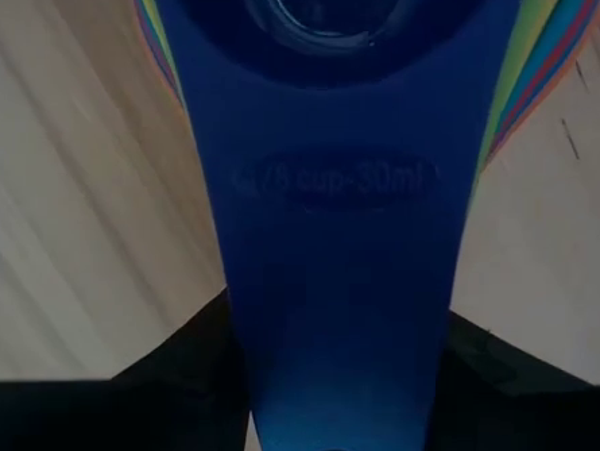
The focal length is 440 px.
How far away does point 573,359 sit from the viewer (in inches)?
5.81

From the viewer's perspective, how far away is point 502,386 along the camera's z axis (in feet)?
0.197

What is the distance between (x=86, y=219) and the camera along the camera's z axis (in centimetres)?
13.7

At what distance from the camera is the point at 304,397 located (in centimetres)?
7.6

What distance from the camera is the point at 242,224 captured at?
0.196 feet

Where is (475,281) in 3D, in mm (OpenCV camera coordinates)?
(57, 18, 142)

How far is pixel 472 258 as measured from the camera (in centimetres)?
14.1

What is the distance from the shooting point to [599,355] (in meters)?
0.148

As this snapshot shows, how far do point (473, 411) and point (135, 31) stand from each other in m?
0.130

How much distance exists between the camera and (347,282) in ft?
0.208

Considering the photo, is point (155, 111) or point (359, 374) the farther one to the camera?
point (155, 111)

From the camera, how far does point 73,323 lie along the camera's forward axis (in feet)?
0.469

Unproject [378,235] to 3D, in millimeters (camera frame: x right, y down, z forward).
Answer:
(10, 1, 59)

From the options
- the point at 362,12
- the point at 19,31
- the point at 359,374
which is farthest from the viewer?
the point at 19,31

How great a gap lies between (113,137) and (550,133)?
0.134 meters

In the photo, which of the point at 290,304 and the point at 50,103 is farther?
the point at 50,103

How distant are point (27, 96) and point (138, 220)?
50 mm

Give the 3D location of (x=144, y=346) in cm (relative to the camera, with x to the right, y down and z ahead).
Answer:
(-5.2, 4.1, 14.5)

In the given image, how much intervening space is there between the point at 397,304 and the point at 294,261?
0.017m

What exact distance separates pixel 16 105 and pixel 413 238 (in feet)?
0.430

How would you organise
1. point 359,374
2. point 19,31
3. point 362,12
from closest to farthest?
point 362,12 < point 359,374 < point 19,31

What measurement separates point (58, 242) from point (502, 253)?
0.469 feet
